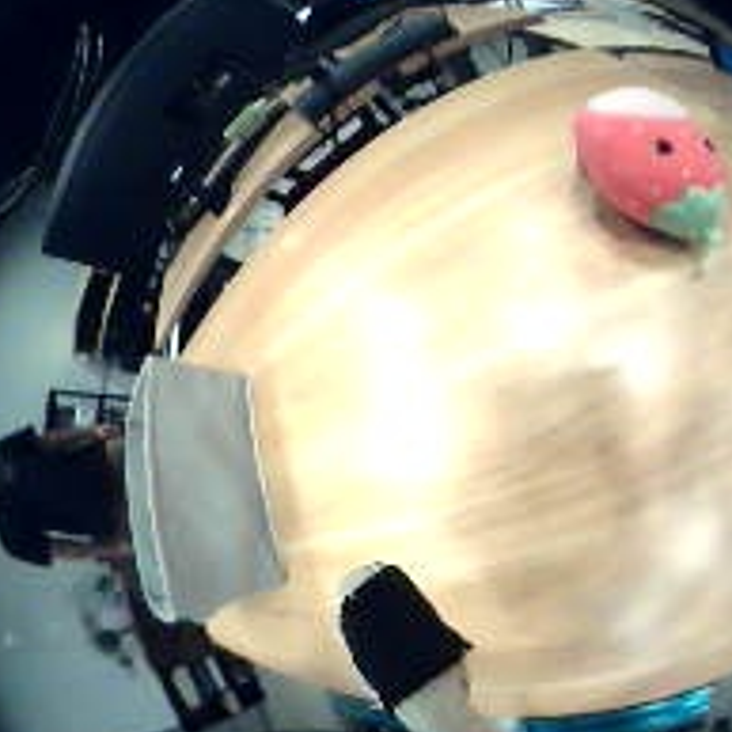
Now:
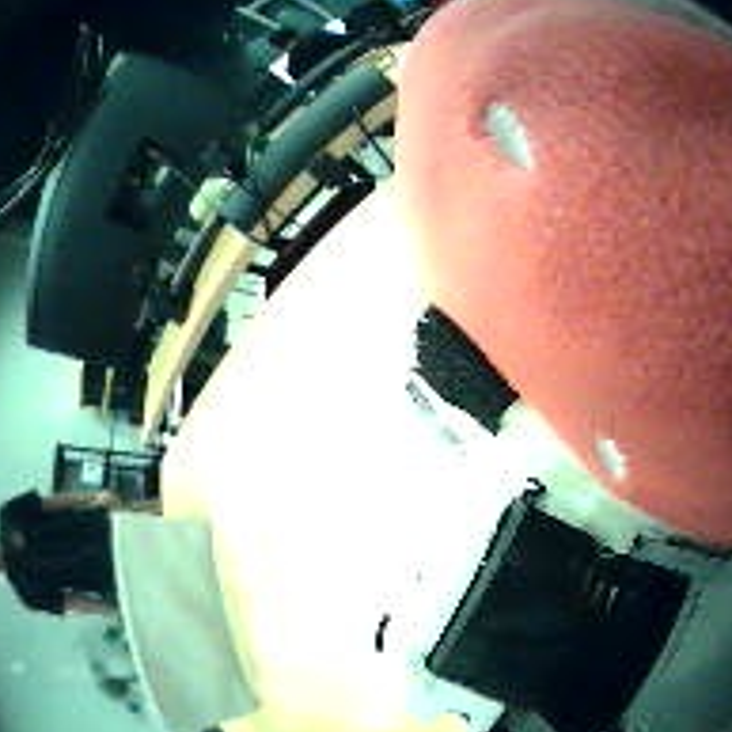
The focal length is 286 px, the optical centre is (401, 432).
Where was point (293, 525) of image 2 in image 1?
[366, 321]
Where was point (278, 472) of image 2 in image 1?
[348, 285]
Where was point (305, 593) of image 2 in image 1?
[376, 381]
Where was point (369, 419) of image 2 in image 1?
[453, 217]
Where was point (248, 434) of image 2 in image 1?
[307, 273]
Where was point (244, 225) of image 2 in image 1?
[315, 113]
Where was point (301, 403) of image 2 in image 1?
[377, 227]
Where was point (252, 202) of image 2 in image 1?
[326, 95]
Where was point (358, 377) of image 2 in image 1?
[439, 196]
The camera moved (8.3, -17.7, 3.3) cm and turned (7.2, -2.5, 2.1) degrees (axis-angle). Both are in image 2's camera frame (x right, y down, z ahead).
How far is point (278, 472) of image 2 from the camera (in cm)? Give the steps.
In image 1: (348, 285)
Lens distortion: too large to triangulate
Depth ~ 30.5 cm
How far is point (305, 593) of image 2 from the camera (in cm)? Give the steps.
In image 1: (376, 381)
Lens distortion: too large to triangulate
Depth ~ 25.6 cm
